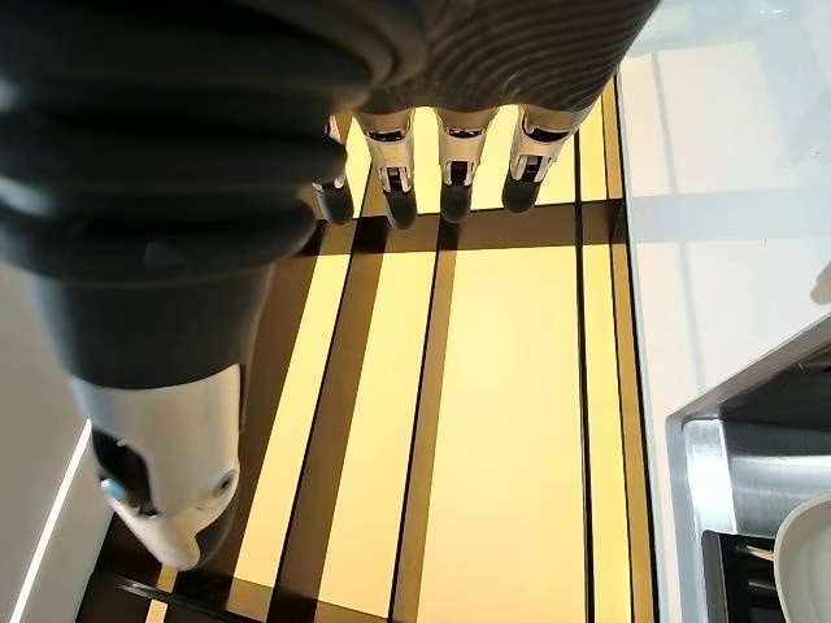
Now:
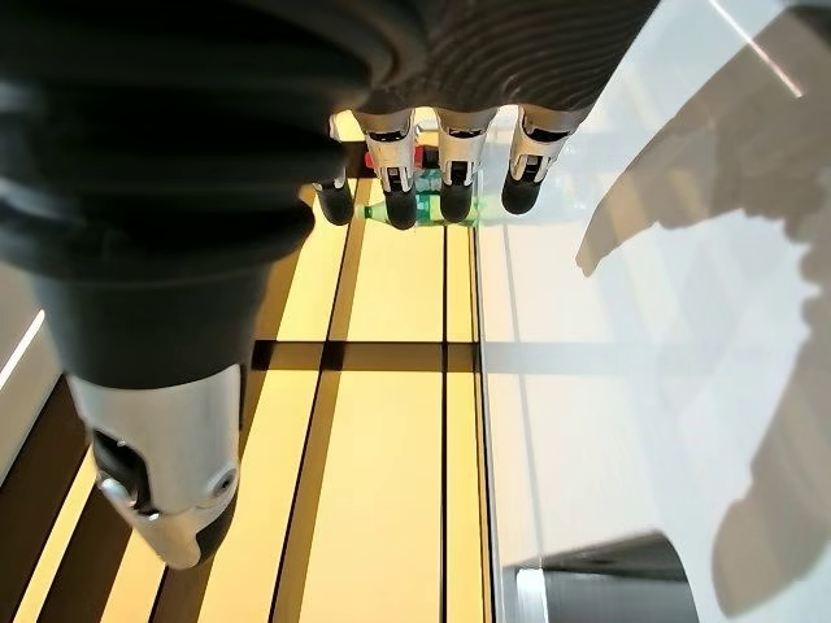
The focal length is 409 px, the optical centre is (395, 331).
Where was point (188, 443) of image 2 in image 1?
on the gripper
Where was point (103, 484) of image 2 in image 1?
on the gripper
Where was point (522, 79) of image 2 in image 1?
on the gripper
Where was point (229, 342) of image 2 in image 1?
on the gripper
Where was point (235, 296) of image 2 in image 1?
on the gripper
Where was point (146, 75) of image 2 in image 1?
on the gripper
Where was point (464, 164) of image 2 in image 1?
on the gripper
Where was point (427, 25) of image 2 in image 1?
on the gripper
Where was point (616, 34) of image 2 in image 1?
on the gripper
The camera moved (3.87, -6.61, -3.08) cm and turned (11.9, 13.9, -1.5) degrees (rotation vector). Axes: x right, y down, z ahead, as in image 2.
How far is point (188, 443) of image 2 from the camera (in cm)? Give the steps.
Same point in image 1: it moves with the camera, so can't triangulate
Depth ≈ 6.8 cm
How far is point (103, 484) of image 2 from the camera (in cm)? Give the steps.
Same point in image 1: it moves with the camera, so can't triangulate
Depth ≈ 7.1 cm
